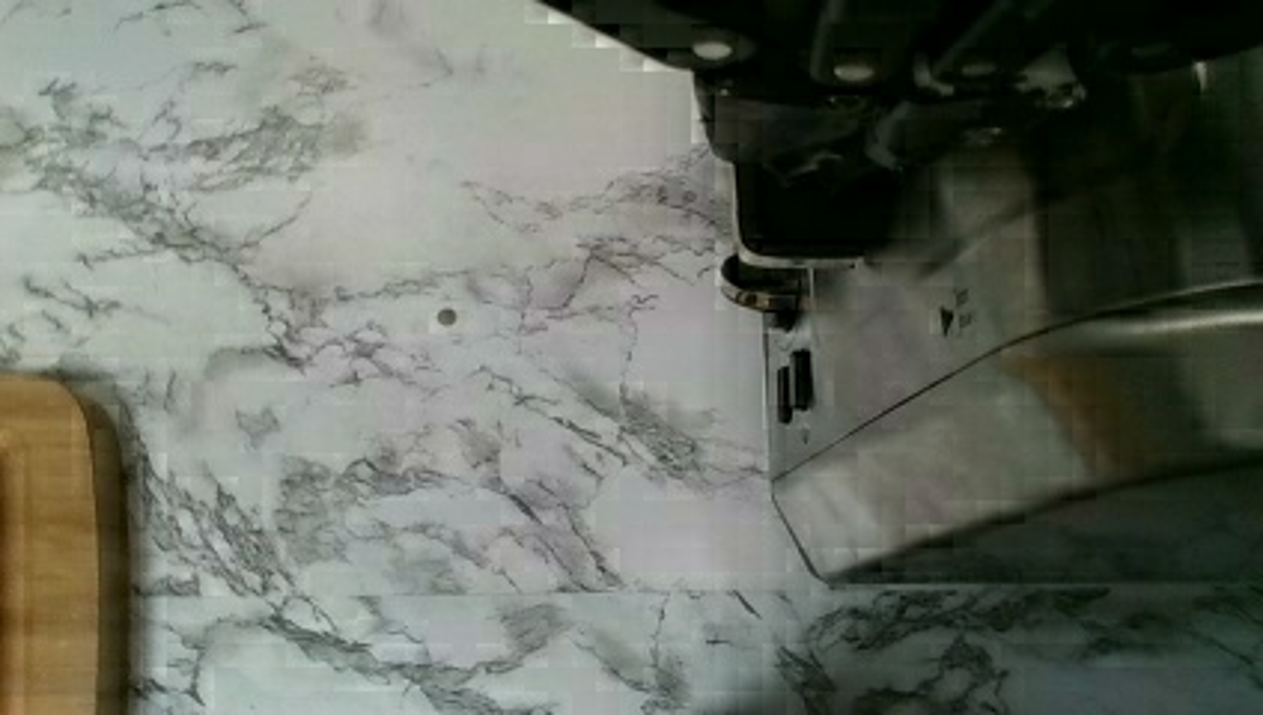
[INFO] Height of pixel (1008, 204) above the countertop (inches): 6
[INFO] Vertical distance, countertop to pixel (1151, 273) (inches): 7
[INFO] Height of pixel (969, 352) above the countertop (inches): 6
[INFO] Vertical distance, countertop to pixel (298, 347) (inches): 0
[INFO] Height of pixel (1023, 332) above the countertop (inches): 6
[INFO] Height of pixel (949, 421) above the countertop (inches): 5
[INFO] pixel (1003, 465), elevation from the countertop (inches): 5
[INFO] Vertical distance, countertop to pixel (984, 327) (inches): 6
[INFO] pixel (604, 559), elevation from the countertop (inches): 0
